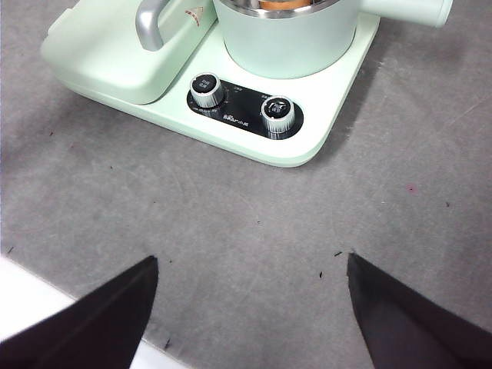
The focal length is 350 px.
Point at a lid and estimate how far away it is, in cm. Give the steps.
Location: (93, 49)
Edges: (41, 51), (192, 51)
Size in the image = 192 − 41 = 151 px
Real size ≈ 17.5 cm
Depth = focal length × real size / size in the image = 350 × 17.5 / 151 = 40.6 cm
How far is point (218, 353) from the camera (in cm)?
32.2
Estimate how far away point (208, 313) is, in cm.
33.9
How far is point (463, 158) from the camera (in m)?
0.38
